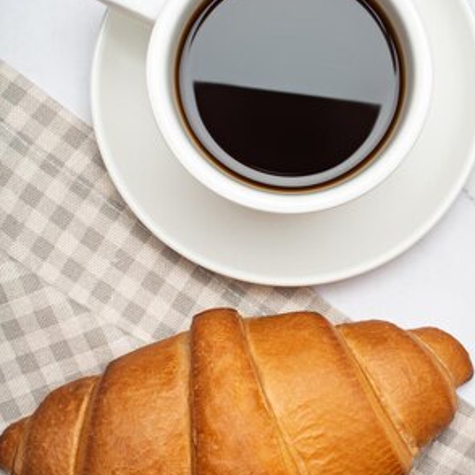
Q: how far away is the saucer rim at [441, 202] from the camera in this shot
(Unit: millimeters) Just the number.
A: 618
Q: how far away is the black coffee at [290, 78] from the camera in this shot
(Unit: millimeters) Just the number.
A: 611
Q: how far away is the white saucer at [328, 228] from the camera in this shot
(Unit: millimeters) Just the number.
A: 624
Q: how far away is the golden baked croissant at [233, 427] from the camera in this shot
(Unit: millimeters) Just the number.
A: 572
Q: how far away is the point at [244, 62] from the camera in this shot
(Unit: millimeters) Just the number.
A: 610
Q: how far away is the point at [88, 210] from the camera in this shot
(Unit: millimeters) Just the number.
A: 639
